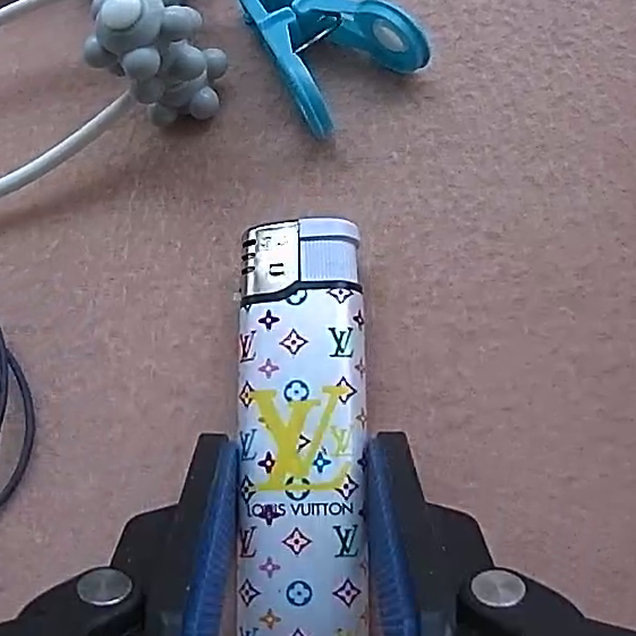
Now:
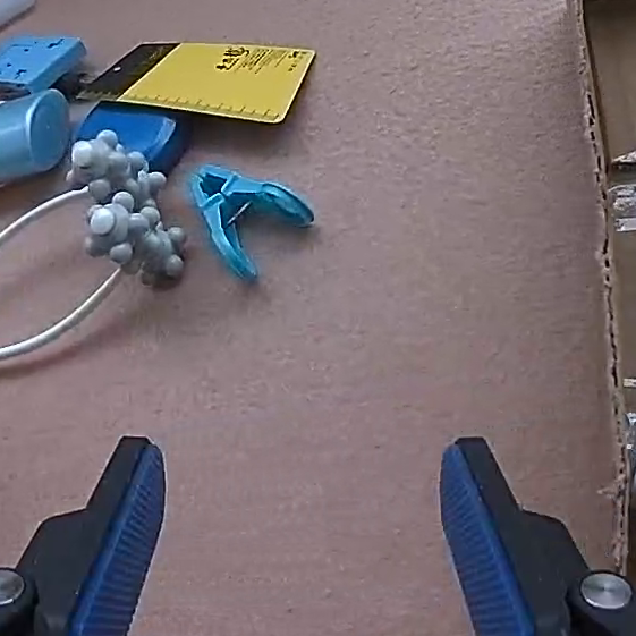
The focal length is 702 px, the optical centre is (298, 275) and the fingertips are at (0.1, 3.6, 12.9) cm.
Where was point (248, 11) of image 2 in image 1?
out of view
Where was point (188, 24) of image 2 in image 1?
out of view
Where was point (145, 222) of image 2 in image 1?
[184, 23]
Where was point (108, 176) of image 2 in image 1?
out of view
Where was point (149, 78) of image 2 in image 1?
out of view
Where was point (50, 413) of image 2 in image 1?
[0, 301]
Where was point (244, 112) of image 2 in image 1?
out of view
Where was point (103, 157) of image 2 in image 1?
out of view
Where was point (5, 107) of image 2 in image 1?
out of view
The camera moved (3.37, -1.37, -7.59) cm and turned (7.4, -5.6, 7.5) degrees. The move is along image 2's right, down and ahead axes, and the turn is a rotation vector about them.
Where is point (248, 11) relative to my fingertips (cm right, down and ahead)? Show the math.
In image 1: out of view, so can't triangulate
Depth by eye ≈ 29.5 cm
Right of the camera ≈ -2.2 cm
Down from the camera ≈ -11.7 cm
From the fingertips = (right, down, depth) - fingertips = (-2.2, -11.7, 29.5) - (0.1, 3.6, 12.9) = (-2.3, -15.3, 16.6) cm
Would the fingertips close on that exact spot? no
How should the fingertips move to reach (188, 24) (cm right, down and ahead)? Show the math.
In image 1: out of view, so can't triangulate
Depth by eye ≈ 30.4 cm
Right of the camera ≈ -5.0 cm
Down from the camera ≈ -11.5 cm
From the fingertips = (right, down, depth) - fingertips = (-5.0, -11.5, 30.4) - (0.1, 3.6, 12.9) = (-5.1, -15.1, 17.5) cm
Would the fingertips close on that exact spot? no
